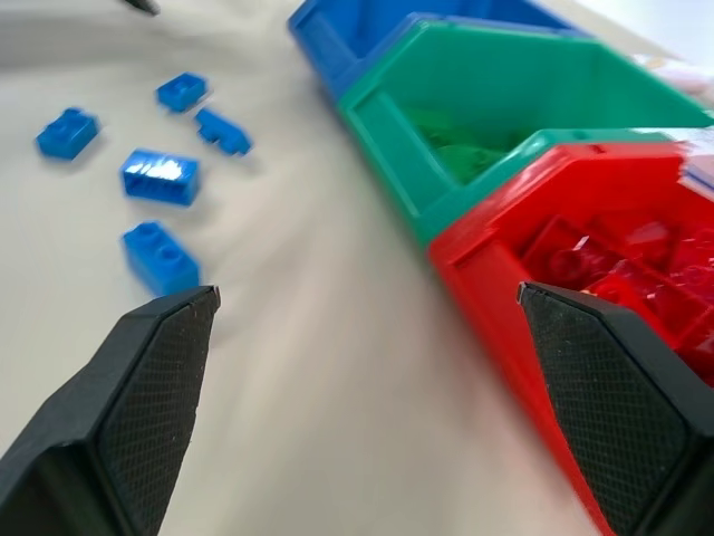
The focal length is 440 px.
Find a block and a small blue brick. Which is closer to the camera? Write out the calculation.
Block: pixel (70, 133), depth ≈ 22.1 cm
Small blue brick: pixel (157, 257), depth ≈ 17.4 cm
Depths: 17.4 < 22.1
Closer: small blue brick
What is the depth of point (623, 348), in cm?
6.7
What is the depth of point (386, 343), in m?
0.18
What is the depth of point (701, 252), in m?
0.19
